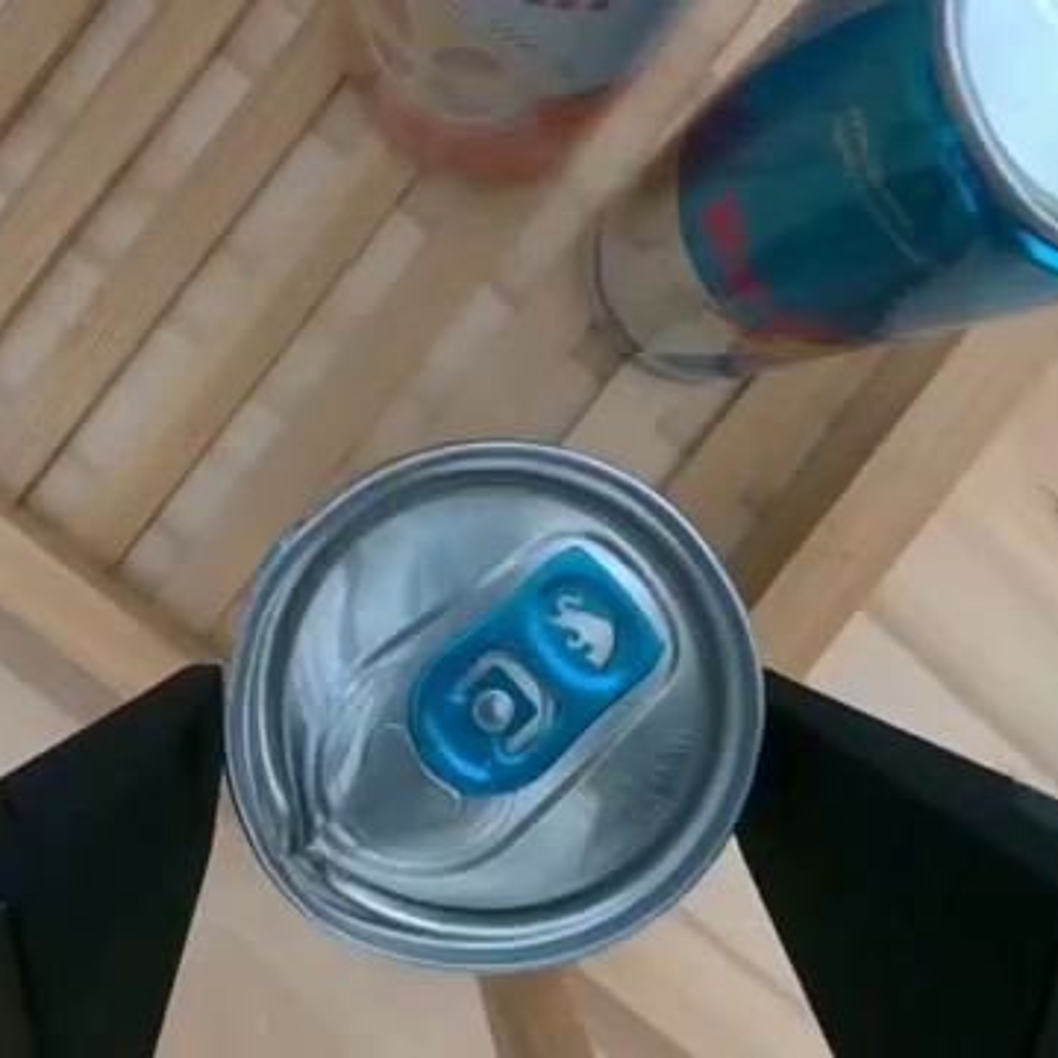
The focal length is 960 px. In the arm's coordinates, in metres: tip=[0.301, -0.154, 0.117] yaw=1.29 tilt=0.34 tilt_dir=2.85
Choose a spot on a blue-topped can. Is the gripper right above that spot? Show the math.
Blue-topped can: pixel (498, 674)
Spot straight below the gripper: (480, 698)
Offset right in the picture ≈ -0.001 m
Offset up in the picture ≈ 0.006 m
Picture right, in the arm's axes = (cos(yaw), sin(yaw)) = (cos(1.29), sin(1.29)) = (0.277, 0.961)
Picture up, in the arm's axes = (-sin(yaw), cos(yaw)) = (-0.961, 0.277)
Move = offset right × picture right + offset up × picture up = -0.001 × (0.277, 0.961) + 0.006 × (-0.961, 0.277) = (-0.006, 0.001) m
Target = tip + move = (0.301, -0.154) + (-0.006, 0.001) = (0.295, -0.153) m
Distance to move = √((-0.006)² + 0.001²) = 0.006 m
Lined up (within 0.02 m)? 0.006 < 0.02, so yes
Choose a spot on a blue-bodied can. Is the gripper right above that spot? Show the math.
Blue-bodied can: pixel (974, 160)
Spot straight below the gripper: (480, 698)
Offset right in the picture ≈ 0.048 m
Offset up in the picture ≈ 0.058 m
Picture right, in the arm's axes = (cos(yaw), sin(yaw)) = (cos(1.29), sin(1.29)) = (0.277, 0.961)
Picture up, in the arm's axes = (-sin(yaw), cos(yaw)) = (-0.961, 0.277)
Move = offset right × picture right + offset up × picture up = 0.048 × (0.277, 0.961) + 0.058 × (-0.961, 0.277) = (-0.042, 0.062) m
Target = tip + move = (0.301, -0.154) + (-0.042, 0.062) = (0.259, -0.092) m
Distance to move = √((-0.042)² + 0.062²) = 0.075 m
Lined up (within 0.02 m)? 0.075 ≥ 0.02, so no
